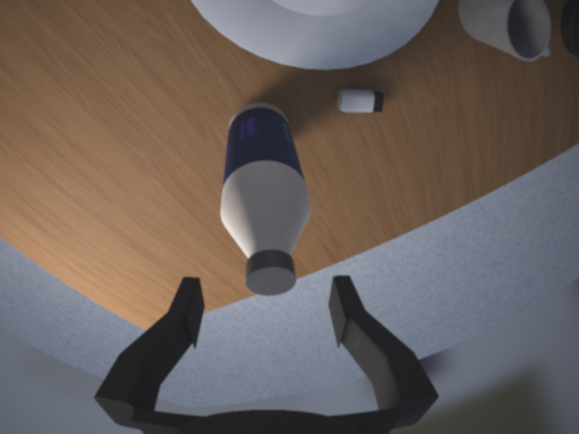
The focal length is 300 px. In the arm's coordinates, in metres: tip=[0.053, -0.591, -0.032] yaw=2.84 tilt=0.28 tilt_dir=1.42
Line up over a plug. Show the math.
Plug: pixel (359, 101)
Spot straight below the gripper: (266, 283)
Gap right in the image ~ 0.107 m
Gap up in the image ~ 0.043 m
Image right, in the arm's axes = (cos(yaw), sin(yaw)) = (cos(2.84), sin(2.84)) = (-0.955, 0.297)
Image up, in the arm's axes = (-sin(yaw), cos(yaw)) = (-0.297, -0.955)
Move = gap right * image right + gap up * image up = 0.107 * (-0.955, 0.297) + 0.043 * (-0.297, -0.955) = (-0.115, -0.009) m
Goal = tip + move = (0.053, -0.591) + (-0.115, -0.009) = (-0.062, -0.600) m
Distance to move = sqrt((-0.115)**2 + (-0.009)**2) = 0.115 m
Lined up already (within 0.02 m)? 0.115 >= 0.02, so no
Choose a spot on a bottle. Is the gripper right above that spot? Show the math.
Bottle: pixel (264, 196)
Spot straight below the gripper: (266, 283)
Gap right in the image ~ 0.002 m
Gap up in the image ~ 0.028 m
Image right, in the arm's axes = (cos(yaw), sin(yaw)) = (cos(2.84), sin(2.84)) = (-0.955, 0.297)
Image up, in the arm's axes = (-sin(yaw), cos(yaw)) = (-0.297, -0.955)
Move = gap right * image right + gap up * image up = 0.002 * (-0.955, 0.297) + 0.028 * (-0.297, -0.955) = (-0.010, -0.026) m
Goal = tip + move = (0.053, -0.591) + (-0.010, -0.026) = (0.043, -0.617) m
Distance to move = sqrt((-0.010)**2 + (-0.026)**2) = 0.028 m
Lined up (within 0.02 m)? 0.028 >= 0.02, so no
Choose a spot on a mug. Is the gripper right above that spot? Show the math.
Mug: pixel (494, 29)
Spot straight below the gripper: (266, 283)
Gap right in the image ~ 0.223 m
Gap up in the image ~ 0.153 m
Image right, in the arm's axes = (cos(yaw), sin(yaw)) = (cos(2.84), sin(2.84)) = (-0.955, 0.297)
Image up, in the arm's axes = (-sin(yaw), cos(yaw)) = (-0.297, -0.955)
Move = gap right * image right + gap up * image up = 0.223 * (-0.955, 0.297) + 0.153 * (-0.297, -0.955) = (-0.258, -0.080) m
Goal = tip + move = (0.053, -0.591) + (-0.258, -0.080) = (-0.205, -0.671) m
Distance to move = sqrt((-0.258)**2 + (-0.080)**2) = 0.270 m
Lined up (within 0.02 m)? 0.270 >= 0.02, so no
